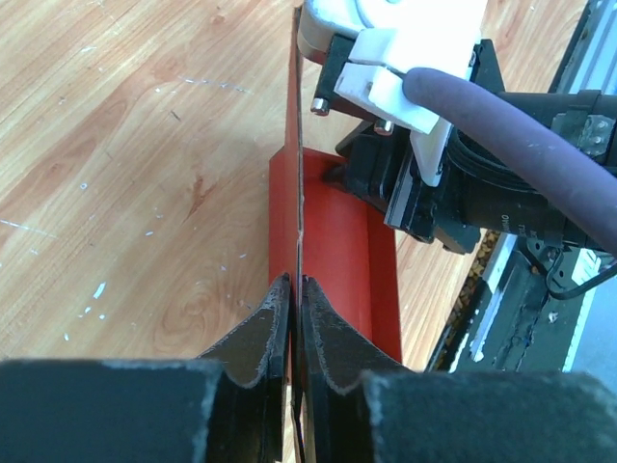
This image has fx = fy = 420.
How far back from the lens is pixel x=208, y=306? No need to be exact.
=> 9 in.
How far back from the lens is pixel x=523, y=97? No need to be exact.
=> 6 in.
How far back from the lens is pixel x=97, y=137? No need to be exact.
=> 9 in.
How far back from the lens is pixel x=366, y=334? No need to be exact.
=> 11 in.
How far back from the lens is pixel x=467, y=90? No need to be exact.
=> 3 in.
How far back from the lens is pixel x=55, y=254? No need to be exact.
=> 8 in.
